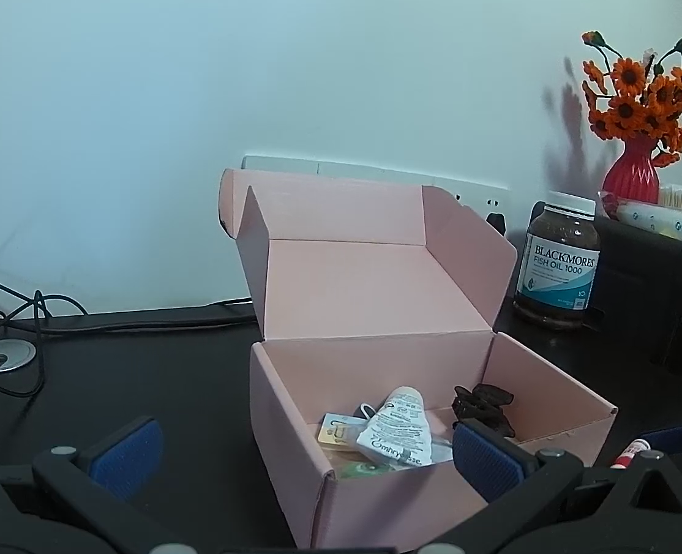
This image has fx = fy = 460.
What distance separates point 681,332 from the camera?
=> 44.9cm
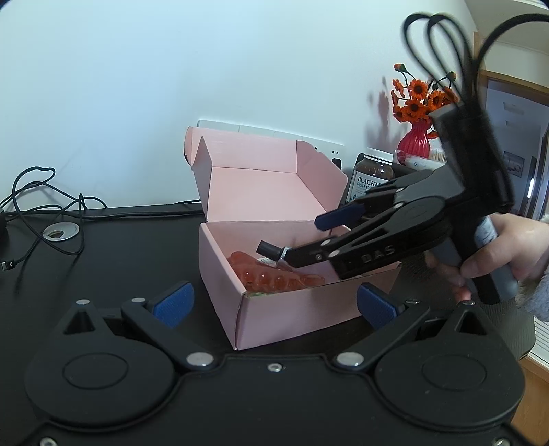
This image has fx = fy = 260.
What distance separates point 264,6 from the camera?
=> 39.0cm
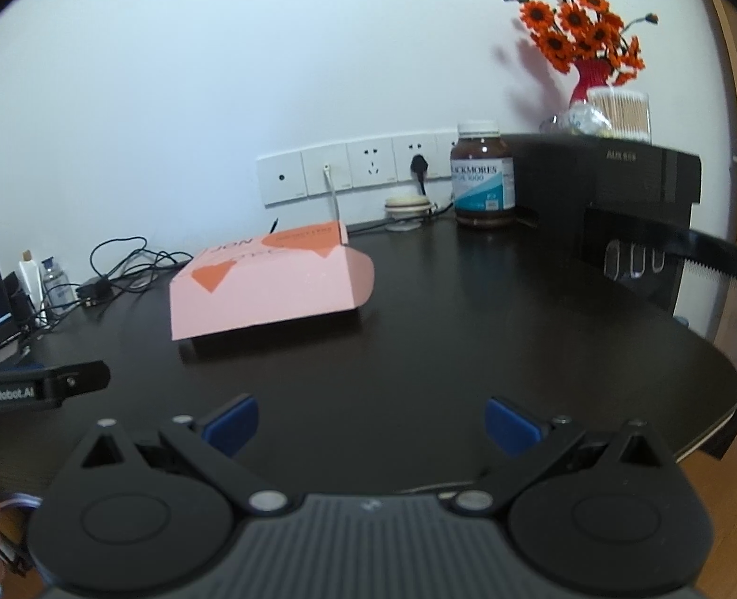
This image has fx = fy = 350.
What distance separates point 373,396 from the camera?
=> 20.0cm
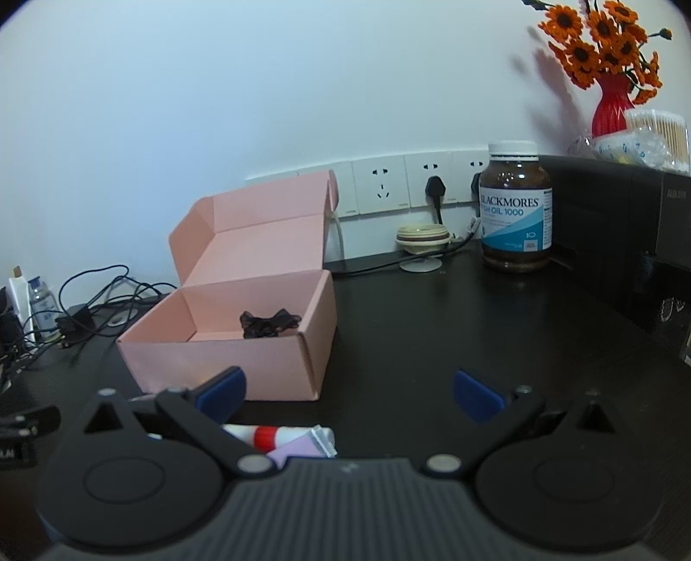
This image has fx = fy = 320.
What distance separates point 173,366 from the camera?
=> 21.9cm
